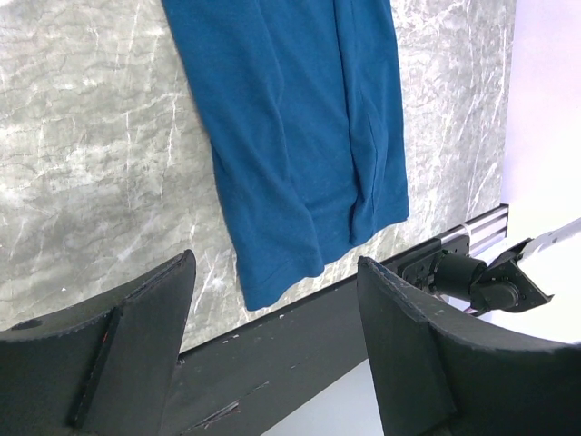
Is the robot's tool lined up with the t-shirt located at column 293, row 79, allowing 20 mm of error? (Y/N) -> N.
Would you say the marble located at column 107, row 190 is left or right of the gripper? -> left
How far back from the lens is the t-shirt located at column 293, row 79? In millimeters, please. Just the number. -> 312
How much more forward travel do the fingers need to be level with the marble located at column 107, row 190? In millimeters, please. Just the number. -> 81
